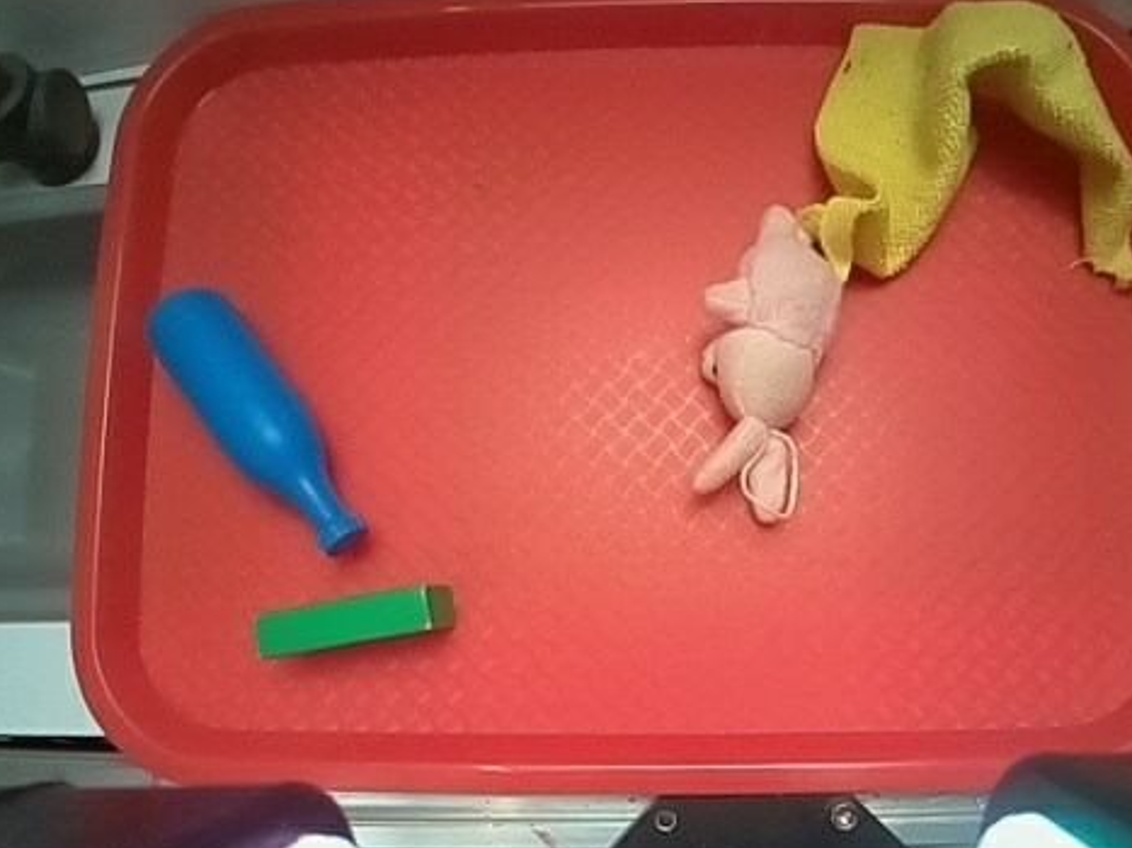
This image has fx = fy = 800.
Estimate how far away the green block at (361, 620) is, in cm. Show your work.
Actual span ~ 7.1 cm
Edge pixels: (258, 638), (454, 604)
Span in pixels = sqrt((454 - 258)**2 + (638 - 604)**2) = 199 px
Distance = focal length * actual span / span in pixels = 800 * 7.1 / 199 = 28.5 cm
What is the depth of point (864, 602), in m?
0.300
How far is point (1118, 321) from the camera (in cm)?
31.0
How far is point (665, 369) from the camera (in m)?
0.310
